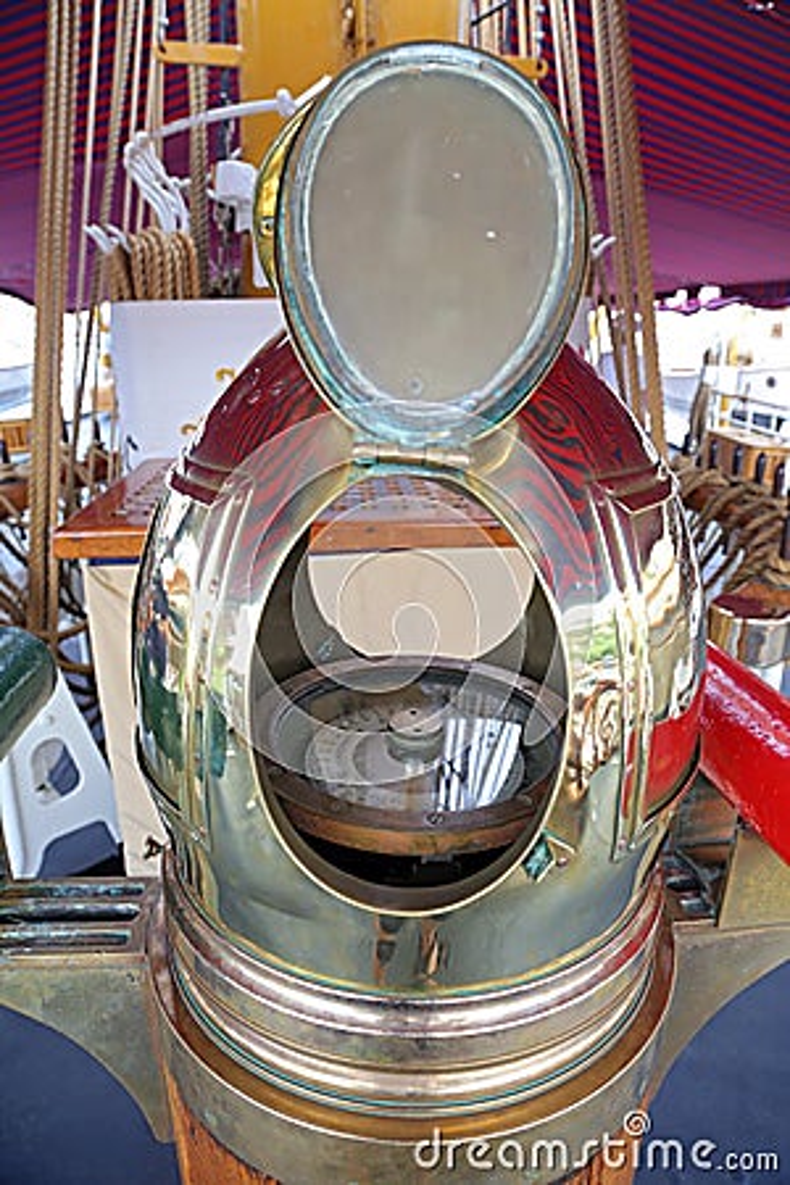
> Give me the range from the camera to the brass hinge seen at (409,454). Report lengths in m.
0.854m
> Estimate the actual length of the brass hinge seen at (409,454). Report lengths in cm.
6.8cm
